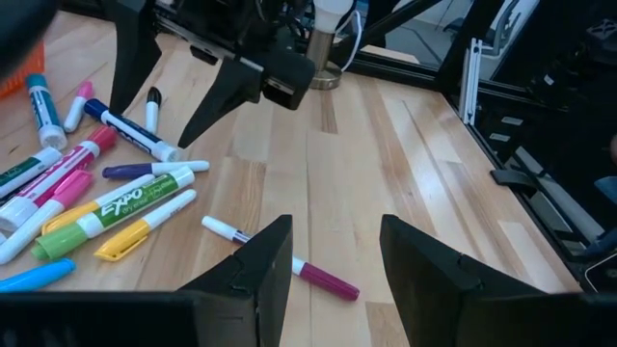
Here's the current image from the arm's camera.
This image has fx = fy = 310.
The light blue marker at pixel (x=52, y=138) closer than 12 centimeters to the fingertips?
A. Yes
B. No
B
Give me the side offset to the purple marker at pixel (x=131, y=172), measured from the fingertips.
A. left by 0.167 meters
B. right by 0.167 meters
A
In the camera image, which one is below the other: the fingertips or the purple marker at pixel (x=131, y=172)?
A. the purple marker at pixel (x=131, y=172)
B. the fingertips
B
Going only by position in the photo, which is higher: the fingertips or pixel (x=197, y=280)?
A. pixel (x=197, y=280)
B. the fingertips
B
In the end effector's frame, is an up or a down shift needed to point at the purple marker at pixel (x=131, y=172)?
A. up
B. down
B
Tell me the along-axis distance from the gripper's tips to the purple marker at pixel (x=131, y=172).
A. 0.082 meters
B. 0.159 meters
B
